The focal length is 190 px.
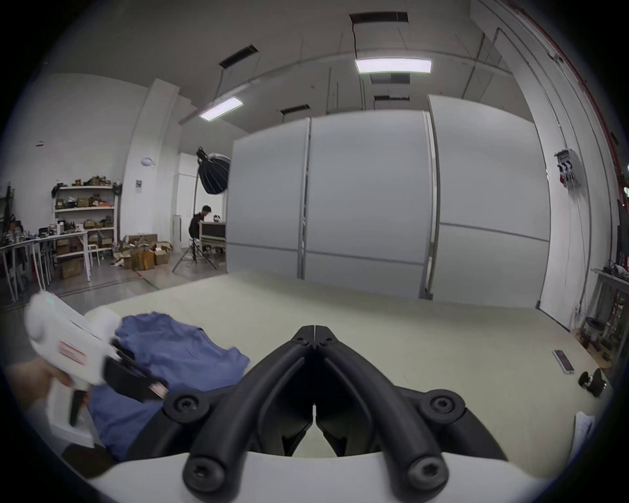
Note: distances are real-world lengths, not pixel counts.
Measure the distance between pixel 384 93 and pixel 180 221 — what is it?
7648 mm

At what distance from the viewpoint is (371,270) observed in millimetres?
1358

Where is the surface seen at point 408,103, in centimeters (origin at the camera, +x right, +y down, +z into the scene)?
(338.6, -533.9, 475.2)

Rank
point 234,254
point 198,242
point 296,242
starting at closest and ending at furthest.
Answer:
1. point 296,242
2. point 234,254
3. point 198,242

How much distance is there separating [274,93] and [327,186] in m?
6.250

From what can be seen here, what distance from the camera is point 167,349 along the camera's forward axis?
0.362 meters

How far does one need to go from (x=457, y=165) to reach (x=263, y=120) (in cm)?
842.0

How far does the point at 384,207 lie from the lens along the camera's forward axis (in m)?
1.276

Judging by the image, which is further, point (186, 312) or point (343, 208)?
point (343, 208)

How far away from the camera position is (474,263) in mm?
1023

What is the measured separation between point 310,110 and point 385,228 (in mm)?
7264

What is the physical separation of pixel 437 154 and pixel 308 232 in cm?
120.9

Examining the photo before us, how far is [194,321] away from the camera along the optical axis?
21.27 inches

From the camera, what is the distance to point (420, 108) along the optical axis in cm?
484.6

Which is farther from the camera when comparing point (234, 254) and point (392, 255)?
point (234, 254)

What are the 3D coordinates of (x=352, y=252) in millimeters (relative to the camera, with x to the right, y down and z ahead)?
(287, 2, 1405)

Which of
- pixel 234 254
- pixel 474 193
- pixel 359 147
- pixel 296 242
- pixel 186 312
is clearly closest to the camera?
pixel 186 312

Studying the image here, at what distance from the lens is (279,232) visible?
5.372 feet

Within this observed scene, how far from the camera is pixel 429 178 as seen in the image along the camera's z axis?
3.647ft

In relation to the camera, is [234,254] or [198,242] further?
[198,242]

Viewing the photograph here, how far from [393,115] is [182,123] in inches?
273.31

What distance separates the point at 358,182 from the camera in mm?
1331

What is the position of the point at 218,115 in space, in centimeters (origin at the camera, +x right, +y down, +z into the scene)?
(-226.6, -324.5, 325.2)
